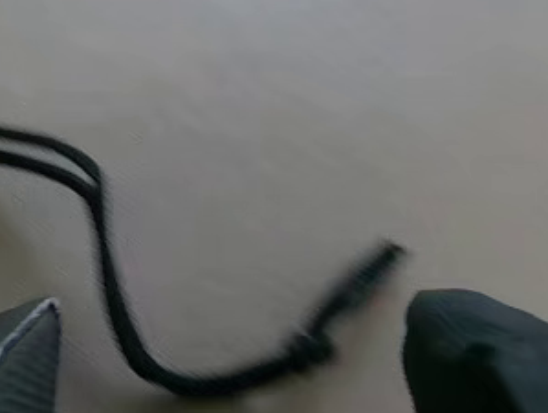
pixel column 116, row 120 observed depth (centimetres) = 14.1
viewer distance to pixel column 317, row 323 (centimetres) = 12.3
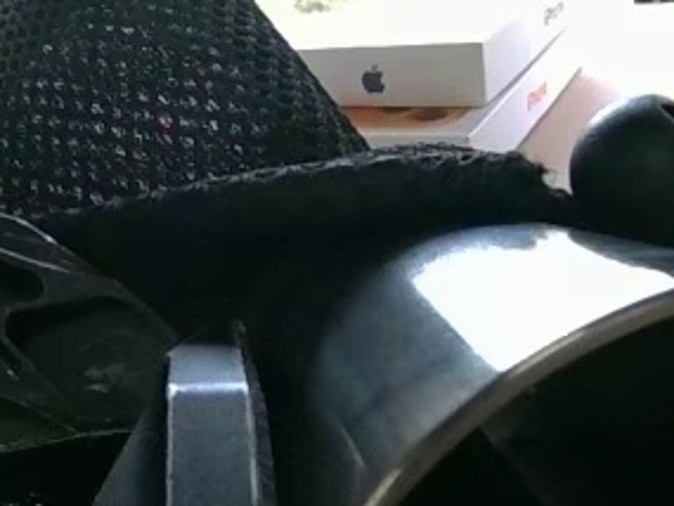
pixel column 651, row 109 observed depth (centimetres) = 9.1
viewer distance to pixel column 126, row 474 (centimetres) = 6.9
